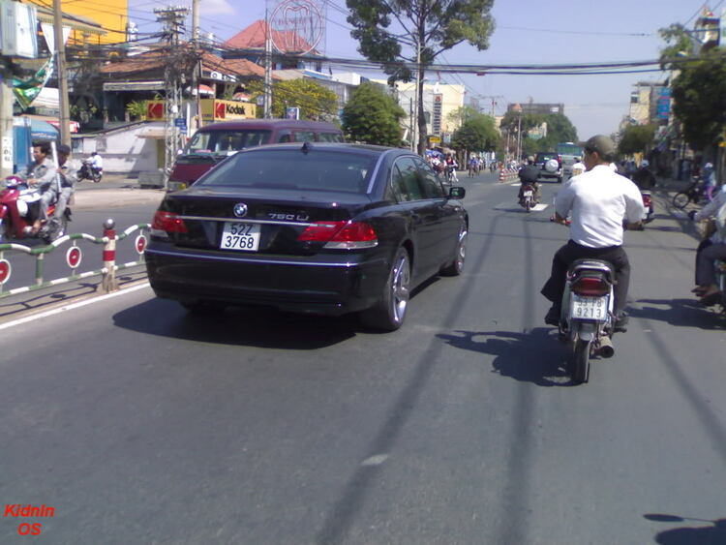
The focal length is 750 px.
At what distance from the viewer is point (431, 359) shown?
586 centimetres

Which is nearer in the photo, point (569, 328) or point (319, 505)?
point (319, 505)

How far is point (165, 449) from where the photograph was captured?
398 cm

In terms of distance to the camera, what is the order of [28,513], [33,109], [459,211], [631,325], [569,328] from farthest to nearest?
1. [33,109]
2. [459,211]
3. [631,325]
4. [569,328]
5. [28,513]

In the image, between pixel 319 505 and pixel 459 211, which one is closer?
pixel 319 505

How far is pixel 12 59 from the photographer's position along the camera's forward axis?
16.7 meters

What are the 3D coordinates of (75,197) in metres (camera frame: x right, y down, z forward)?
(-9.03, -2.34, 23.59)

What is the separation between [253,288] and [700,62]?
19.4 m

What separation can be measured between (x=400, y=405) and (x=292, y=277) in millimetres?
1365

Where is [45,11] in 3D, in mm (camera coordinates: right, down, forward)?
(-16204, -13359, 38438)

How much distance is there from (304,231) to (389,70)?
38239 mm

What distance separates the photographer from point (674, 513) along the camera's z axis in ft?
11.3

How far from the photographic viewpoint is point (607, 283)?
5285 millimetres

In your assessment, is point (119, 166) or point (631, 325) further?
point (119, 166)

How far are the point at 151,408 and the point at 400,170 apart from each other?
11.7 feet

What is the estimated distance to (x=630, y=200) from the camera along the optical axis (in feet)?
18.5

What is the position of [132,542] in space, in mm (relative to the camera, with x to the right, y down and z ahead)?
(-940, 1099, 3061)

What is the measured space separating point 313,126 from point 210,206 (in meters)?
11.0

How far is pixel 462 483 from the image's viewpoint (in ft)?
12.1

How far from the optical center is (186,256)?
5836 millimetres

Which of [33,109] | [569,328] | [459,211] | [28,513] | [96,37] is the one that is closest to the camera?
[28,513]

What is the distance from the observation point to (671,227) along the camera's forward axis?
18.7 meters

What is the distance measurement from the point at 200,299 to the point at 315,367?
3.76 feet
